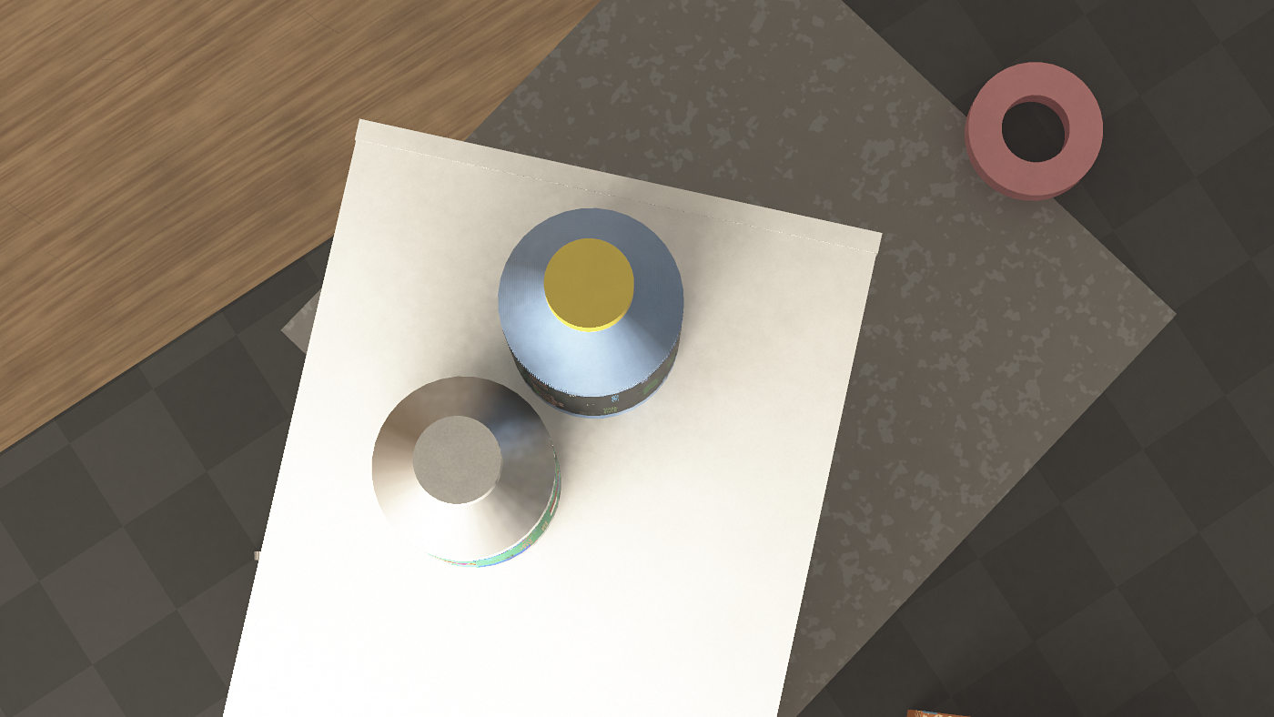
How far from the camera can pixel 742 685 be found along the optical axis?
4.183 feet

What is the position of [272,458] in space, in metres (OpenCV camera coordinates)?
(-0.171, 0.047, 1.586)

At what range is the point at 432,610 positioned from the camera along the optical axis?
1278mm

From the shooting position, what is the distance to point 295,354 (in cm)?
159.1

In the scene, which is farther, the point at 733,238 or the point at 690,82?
the point at 690,82

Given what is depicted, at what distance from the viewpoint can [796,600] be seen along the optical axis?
1.278 m

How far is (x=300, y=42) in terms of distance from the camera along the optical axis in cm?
238.6

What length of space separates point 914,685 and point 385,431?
1.525ft

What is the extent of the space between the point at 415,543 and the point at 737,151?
0.464m

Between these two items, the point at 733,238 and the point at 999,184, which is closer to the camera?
the point at 733,238

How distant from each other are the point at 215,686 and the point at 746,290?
0.413m

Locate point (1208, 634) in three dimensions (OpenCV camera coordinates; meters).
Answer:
(0.267, 0.129, 1.578)

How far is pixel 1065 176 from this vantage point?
62.17 inches

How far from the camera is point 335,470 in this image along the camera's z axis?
1283 millimetres

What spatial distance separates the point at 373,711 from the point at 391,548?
62 millimetres

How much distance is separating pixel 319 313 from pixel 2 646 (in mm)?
370

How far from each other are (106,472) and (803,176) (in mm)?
356

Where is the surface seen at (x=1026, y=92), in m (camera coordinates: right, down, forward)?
(0.182, -0.125, 1.583)

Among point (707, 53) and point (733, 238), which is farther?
point (707, 53)

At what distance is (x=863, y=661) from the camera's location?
1577mm

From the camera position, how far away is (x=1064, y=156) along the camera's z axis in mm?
1580
